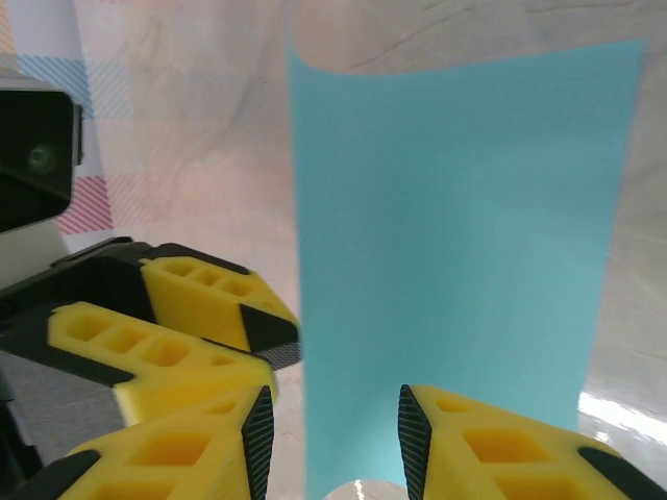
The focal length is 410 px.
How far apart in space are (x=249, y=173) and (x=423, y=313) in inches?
5.96

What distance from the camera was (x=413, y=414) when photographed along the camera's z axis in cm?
7.9

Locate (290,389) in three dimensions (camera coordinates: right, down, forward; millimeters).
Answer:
(-26, 94, 280)

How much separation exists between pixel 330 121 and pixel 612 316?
140mm

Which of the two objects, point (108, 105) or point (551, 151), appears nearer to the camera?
point (551, 151)

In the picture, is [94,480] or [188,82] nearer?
[94,480]

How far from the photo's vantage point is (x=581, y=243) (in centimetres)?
12.1

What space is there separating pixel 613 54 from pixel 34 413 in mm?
175

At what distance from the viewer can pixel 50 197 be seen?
0.440 feet

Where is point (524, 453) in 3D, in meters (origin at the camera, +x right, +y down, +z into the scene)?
(0.031, 0.032, 0.065)

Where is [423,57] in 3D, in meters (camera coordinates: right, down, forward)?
(0.035, -0.072, 0.150)

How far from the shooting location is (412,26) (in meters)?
0.151

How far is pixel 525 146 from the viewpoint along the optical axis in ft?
0.421

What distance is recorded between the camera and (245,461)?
0.231ft

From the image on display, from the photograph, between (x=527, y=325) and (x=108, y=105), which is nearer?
(x=527, y=325)

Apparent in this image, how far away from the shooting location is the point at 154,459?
68 mm

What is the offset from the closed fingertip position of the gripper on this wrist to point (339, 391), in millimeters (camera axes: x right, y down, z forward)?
(5, 45, 142)

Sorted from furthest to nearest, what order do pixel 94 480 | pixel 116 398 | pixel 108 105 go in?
pixel 108 105
pixel 116 398
pixel 94 480

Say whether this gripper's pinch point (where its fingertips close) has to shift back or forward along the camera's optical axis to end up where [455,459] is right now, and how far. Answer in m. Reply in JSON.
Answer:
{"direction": "back", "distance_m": 0.033}

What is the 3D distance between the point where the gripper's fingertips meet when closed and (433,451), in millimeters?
32

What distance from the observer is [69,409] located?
0.099 meters

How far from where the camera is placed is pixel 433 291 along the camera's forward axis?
0.168m

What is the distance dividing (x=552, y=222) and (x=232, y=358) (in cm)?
10.4

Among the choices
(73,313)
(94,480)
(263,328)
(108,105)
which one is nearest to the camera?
(94,480)

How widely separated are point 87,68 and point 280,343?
0.610m

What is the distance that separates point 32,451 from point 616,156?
18.8cm

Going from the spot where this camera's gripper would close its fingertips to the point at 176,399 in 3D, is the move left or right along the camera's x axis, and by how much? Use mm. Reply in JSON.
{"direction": "left", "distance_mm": 38}
